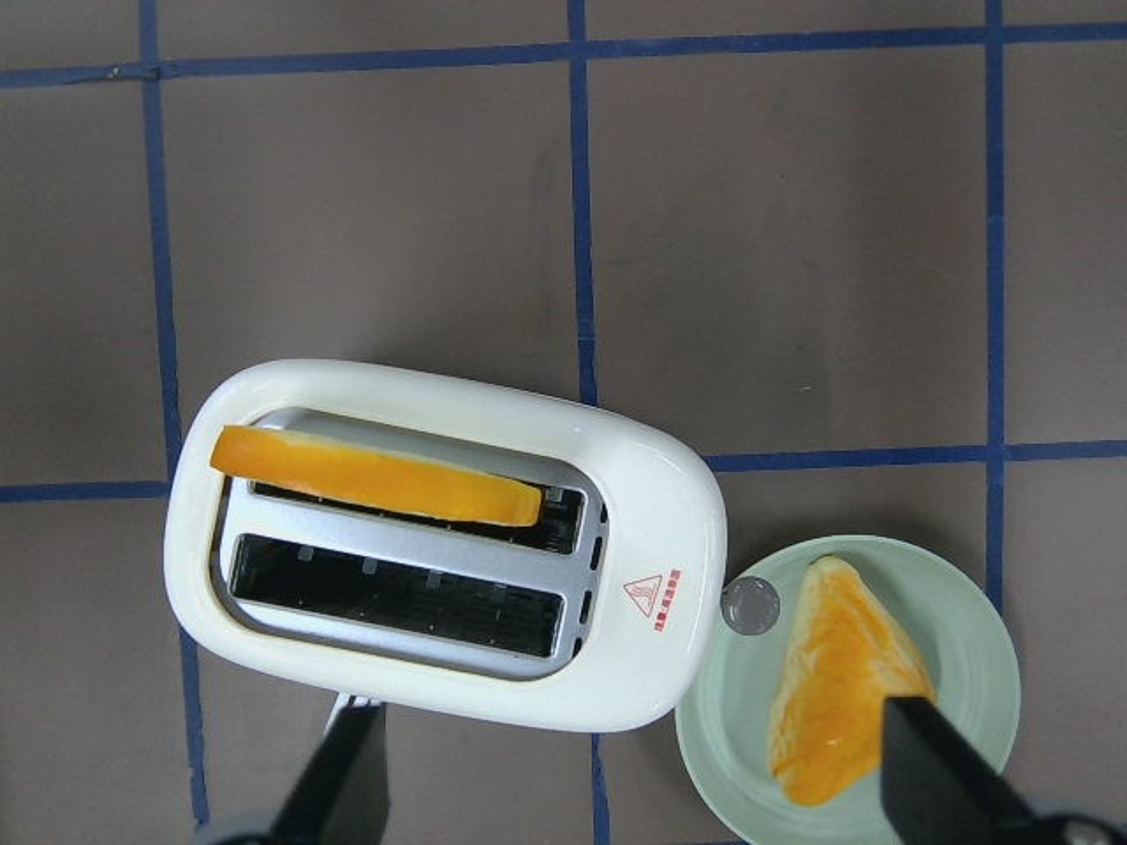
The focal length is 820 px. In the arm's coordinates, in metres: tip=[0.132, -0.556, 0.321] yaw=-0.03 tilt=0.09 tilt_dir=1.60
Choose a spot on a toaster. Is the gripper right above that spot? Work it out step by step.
Toaster: pixel (573, 620)
Going straight down, the gripper lands at: (601, 562)
Gap right in the image: about -0.012 m
Gap up in the image: about -0.022 m
Image right, in the arm's axes = (cos(yaw), sin(yaw)) = (cos(-0.03), sin(-0.03)) = (1.000, -0.030)
Image up, in the arm's axes = (-sin(yaw), cos(yaw)) = (0.030, 1.000)
Move = gap right * image right + gap up * image up = -0.012 * (1.000, -0.030) + (-0.022) * (0.030, 1.000) = (-0.013, -0.022) m
New position = tip + move = (0.132, -0.556) + (-0.013, -0.022) = (0.119, -0.578) m
Distance to move = sqrt((-0.013)^2 + (-0.022)^2) = 0.026 m
Lined up (within 0.02 m)? 0.026 >= 0.02, so no
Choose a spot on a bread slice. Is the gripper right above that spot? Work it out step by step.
Bread slice: pixel (851, 659)
Going straight down, the gripper lands at: (601, 562)
Gap right in the image: about 0.137 m
Gap up in the image: about -0.077 m
Image right, in the arm's axes = (cos(yaw), sin(yaw)) = (cos(-0.03), sin(-0.03)) = (1.000, -0.030)
Image up, in the arm's axes = (-sin(yaw), cos(yaw)) = (0.030, 1.000)
Move = gap right * image right + gap up * image up = 0.137 * (1.000, -0.030) + (-0.077) * (0.030, 1.000) = (0.135, -0.081) m
New position = tip + move = (0.132, -0.556) + (0.135, -0.081) = (0.267, -0.637) m
Distance to move = sqrt(0.135^2 + (-0.081)^2) = 0.157 m
Lined up (within 0.02 m)? 0.157 >= 0.02, so no
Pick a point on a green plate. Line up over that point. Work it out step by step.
Green plate: pixel (934, 599)
Going straight down, the gripper lands at: (601, 562)
Gap right in the image: about 0.198 m
Gap up in the image: about -0.054 m
Image right, in the arm's axes = (cos(yaw), sin(yaw)) = (cos(-0.03), sin(-0.03)) = (1.000, -0.030)
Image up, in the arm's axes = (-sin(yaw), cos(yaw)) = (0.030, 1.000)
Move = gap right * image right + gap up * image up = 0.198 * (1.000, -0.030) + (-0.054) * (0.030, 1.000) = (0.196, -0.060) m
New position = tip + move = (0.132, -0.556) + (0.196, -0.060) = (0.328, -0.616) m
Distance to move = sqrt(0.196^2 + (-0.060)^2) = 0.205 m
Already lined up (within 0.02 m)? 0.205 >= 0.02, so no
